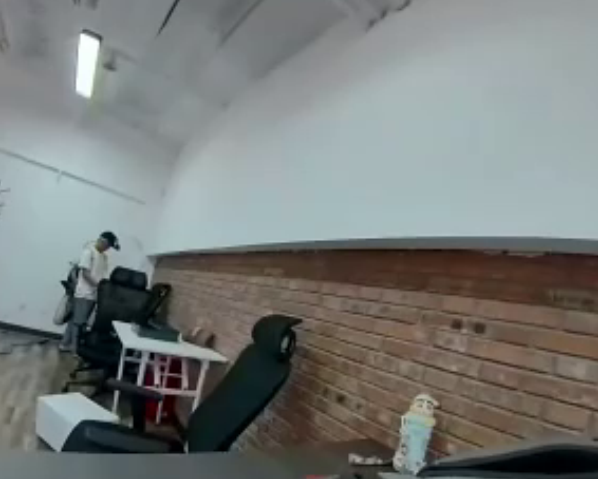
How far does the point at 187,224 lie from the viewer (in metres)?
3.08

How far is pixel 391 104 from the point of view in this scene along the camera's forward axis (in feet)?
4.25

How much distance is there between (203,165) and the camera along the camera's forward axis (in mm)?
3338

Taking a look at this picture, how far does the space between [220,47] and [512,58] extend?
2604 millimetres

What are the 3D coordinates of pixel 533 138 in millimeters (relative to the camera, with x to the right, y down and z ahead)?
(621, -312, 750)

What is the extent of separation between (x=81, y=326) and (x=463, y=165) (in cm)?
296.3

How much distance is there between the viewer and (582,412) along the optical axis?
0.49 m

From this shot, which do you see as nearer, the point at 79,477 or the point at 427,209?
the point at 79,477

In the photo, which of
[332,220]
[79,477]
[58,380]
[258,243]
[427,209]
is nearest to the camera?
[79,477]

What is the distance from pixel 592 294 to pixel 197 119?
4.29 metres

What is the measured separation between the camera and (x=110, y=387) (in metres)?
1.20

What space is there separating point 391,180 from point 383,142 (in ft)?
0.69

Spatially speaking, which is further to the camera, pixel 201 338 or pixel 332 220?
pixel 201 338

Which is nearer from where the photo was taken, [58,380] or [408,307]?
[408,307]

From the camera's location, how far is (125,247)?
4.41 m

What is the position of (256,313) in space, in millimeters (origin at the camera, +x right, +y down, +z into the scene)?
(-246, 411, 1787)

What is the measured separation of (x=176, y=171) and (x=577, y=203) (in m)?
4.73

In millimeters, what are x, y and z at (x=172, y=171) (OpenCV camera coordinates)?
(-1883, -1043, 4836)

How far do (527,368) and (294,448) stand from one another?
65.9cm

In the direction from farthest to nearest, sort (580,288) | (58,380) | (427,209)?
(58,380)
(427,209)
(580,288)

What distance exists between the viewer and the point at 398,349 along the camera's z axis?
97.9 centimetres

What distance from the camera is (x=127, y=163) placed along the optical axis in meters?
4.49

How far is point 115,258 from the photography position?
4.32 meters
